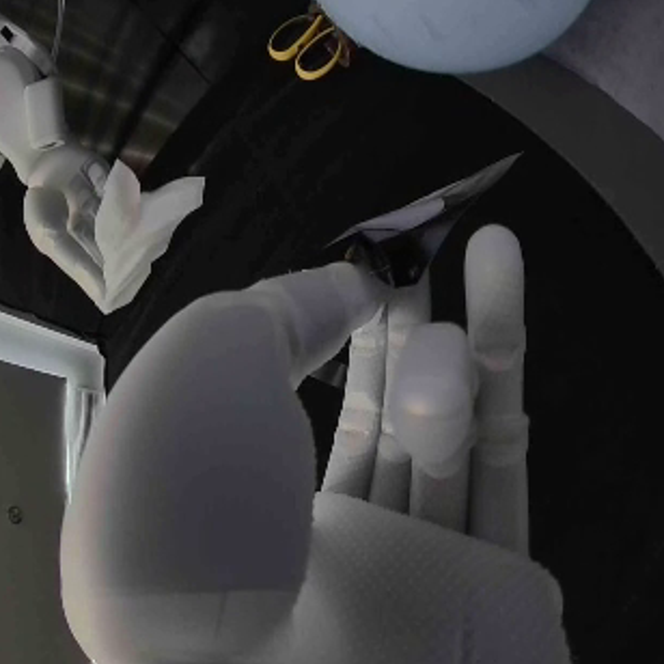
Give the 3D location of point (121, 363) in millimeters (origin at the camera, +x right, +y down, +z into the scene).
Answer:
(-987, 104, 1149)

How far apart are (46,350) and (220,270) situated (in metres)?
1.059

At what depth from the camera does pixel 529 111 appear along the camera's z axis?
0.257 meters

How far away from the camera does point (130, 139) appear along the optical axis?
2.948 ft

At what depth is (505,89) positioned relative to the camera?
0.887ft

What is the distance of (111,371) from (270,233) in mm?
1129

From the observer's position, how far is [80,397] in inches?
41.99

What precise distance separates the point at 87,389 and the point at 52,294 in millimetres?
415

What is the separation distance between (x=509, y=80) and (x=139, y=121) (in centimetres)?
121.0

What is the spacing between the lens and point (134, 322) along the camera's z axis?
3.728ft

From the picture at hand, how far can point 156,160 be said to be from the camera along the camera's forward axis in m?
1.022

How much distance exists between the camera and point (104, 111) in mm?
767

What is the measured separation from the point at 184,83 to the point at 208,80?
9.1 centimetres

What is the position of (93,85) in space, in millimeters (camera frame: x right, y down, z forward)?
(-817, -731, 685)

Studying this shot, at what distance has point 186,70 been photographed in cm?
84.8

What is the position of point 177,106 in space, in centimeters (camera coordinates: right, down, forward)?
(-58.5, -72.6, 92.9)

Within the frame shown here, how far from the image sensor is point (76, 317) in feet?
3.672
